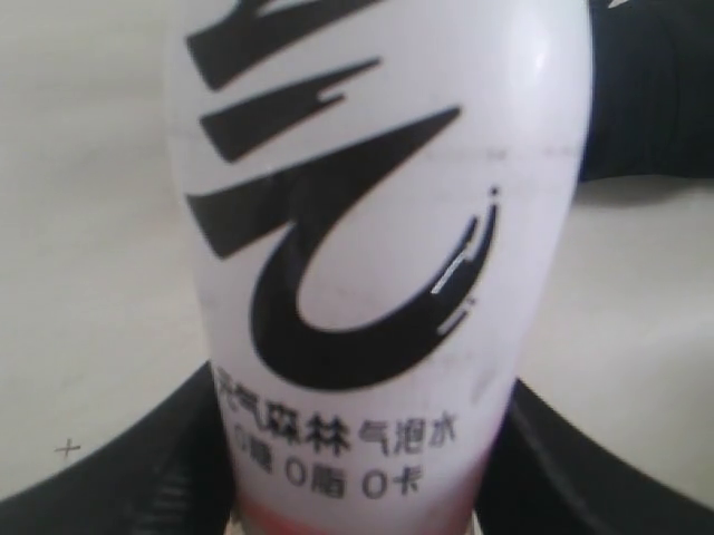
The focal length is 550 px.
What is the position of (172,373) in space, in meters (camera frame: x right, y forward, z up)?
(-0.083, 0.251, -0.060)

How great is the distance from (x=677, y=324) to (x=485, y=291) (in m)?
0.359

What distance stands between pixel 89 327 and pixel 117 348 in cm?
1.5

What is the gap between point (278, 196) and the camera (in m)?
0.061

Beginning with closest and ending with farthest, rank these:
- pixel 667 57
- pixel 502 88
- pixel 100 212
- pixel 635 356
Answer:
pixel 502 88 < pixel 100 212 < pixel 667 57 < pixel 635 356

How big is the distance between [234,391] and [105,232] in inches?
8.05

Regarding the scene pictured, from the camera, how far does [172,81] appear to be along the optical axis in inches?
2.53

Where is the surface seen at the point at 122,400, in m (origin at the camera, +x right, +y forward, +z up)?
(-0.102, 0.243, -0.069)

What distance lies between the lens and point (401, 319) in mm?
63

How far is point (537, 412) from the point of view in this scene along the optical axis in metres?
0.090

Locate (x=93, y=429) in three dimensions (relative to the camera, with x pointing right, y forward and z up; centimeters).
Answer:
(-11.2, 23.7, -8.0)

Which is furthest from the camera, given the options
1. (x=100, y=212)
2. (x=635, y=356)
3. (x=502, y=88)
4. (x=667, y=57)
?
(x=635, y=356)

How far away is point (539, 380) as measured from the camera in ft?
1.044

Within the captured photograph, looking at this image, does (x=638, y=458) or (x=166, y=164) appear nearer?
(x=166, y=164)

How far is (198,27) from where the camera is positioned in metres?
0.061

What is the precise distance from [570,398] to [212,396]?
283 mm

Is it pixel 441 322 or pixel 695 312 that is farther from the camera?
pixel 695 312

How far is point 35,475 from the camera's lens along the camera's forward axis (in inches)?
8.95

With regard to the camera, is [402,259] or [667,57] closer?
[402,259]

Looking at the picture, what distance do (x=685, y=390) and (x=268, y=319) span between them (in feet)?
1.231

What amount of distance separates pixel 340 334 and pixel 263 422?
0.061 ft

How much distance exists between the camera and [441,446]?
0.240 ft

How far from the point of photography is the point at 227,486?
9.9 cm
